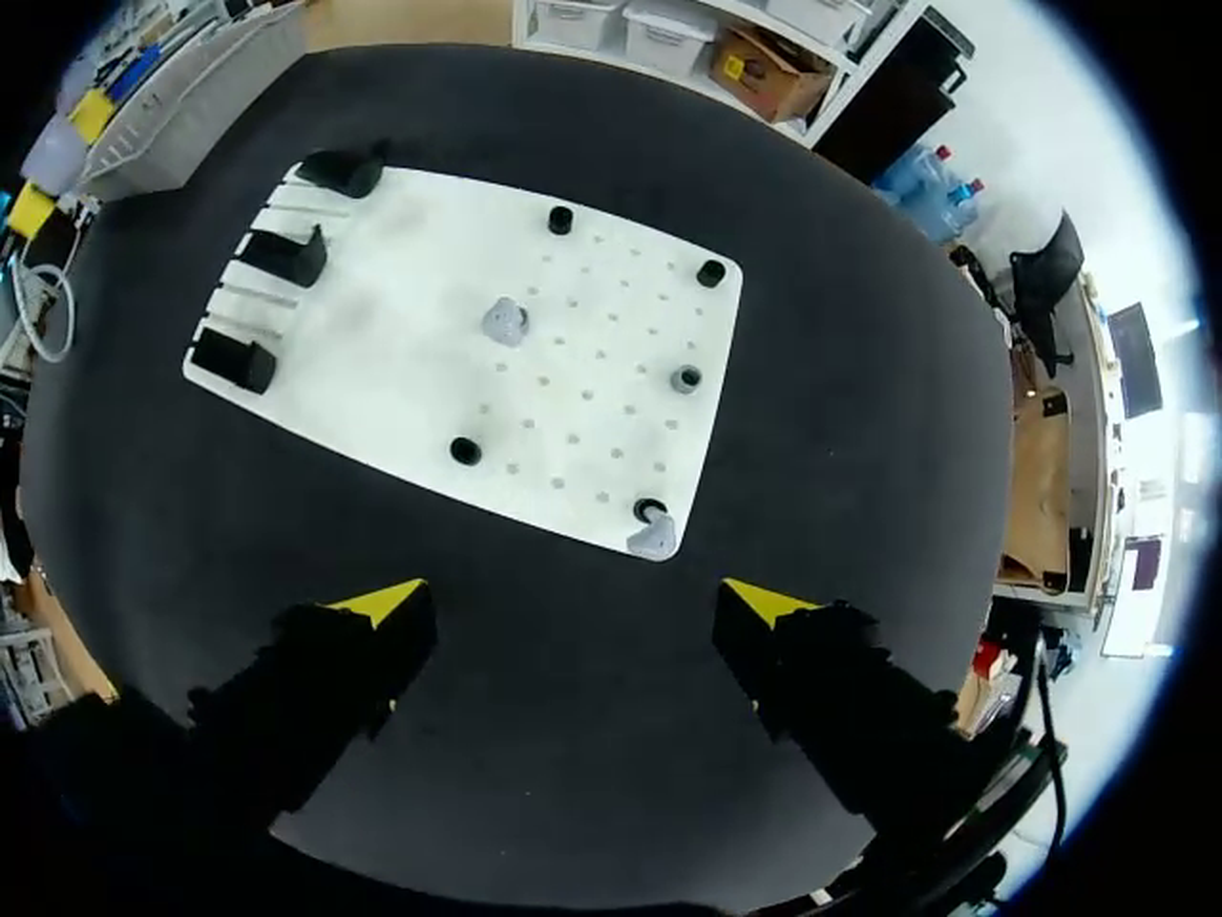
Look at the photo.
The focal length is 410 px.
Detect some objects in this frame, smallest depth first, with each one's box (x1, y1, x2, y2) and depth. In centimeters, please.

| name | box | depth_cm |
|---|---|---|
| gray plastic part | [626, 508, 678, 562] | 13.7 |
| black plastic bracket | [237, 224, 327, 288] | 14.1 |
| gray plastic part | [481, 296, 529, 348] | 14.3 |
| black plastic bracket | [298, 139, 390, 199] | 14.7 |
| white perforated board | [183, 166, 743, 554] | 17.5 |
| gray plastic part | [670, 365, 703, 395] | 17.6 |

